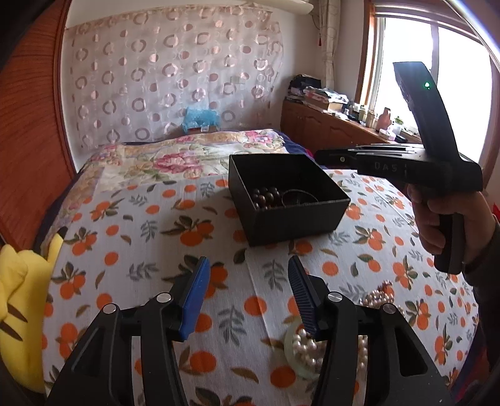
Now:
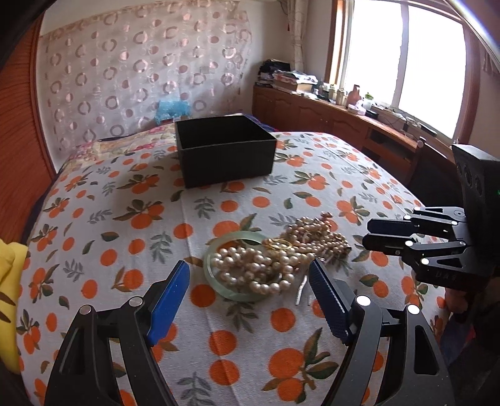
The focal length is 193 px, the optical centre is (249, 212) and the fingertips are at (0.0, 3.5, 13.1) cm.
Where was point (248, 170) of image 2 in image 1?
[318, 230]
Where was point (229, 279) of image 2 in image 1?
[308, 360]
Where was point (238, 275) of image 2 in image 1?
[318, 356]
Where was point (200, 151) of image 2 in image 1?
[275, 213]
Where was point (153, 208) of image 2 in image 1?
[214, 271]
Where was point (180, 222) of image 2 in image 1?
[250, 294]
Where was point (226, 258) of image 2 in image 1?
[308, 342]
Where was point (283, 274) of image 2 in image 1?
[361, 356]
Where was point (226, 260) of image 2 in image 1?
[309, 345]
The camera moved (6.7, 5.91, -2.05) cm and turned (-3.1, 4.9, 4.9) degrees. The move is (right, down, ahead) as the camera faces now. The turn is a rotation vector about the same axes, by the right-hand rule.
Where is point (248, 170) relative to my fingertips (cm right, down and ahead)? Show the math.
In image 1: (318, 230)
Lens distortion: small
Without the rotation = (318, 230) rotated by (3.1, -4.9, -4.9) degrees = (301, 214)
Disparity in x = 301 - 248 = 53 px
Pixels from centre = 301 - 249 = 52 px
Depth = (focal length · move right - pixels from centre · move ahead) / disparity = (193 · 6.7 - 52 · (-2.05)) / 53 = (1293.1 - (-106.6)) / 53 = 1399.7 / 53 = 26.4 cm
Right of the camera = (x - centre x) · depth / focal length = (248 - 249) · 26.4 / 193 = -0.1 cm
Down from the camera = (y - centre y) · depth / focal length = (170 - 212) · 26.4 / 193 = -5.7 cm
Offset = (right, down, depth) - fingertips = (-0.1, -5.7, 26.4) - (0.0, 3.5, 13.1) = (-0.1, -9.2, 13.3) cm
Would closing now pinch that exact spot? no
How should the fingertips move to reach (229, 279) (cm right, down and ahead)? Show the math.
In image 1: (308, 360)
Lens distortion: too large to triangulate
Depth by eye ≈ 14.9 cm
Right of the camera ≈ -1.6 cm
Down from the camera ≈ 5.5 cm
Offset = (right, down, depth) - fingertips = (-1.6, 5.5, 14.9) - (0.0, 3.5, 13.1) = (-1.6, 2.0, 1.8) cm
Would closing now pinch that exact spot? no
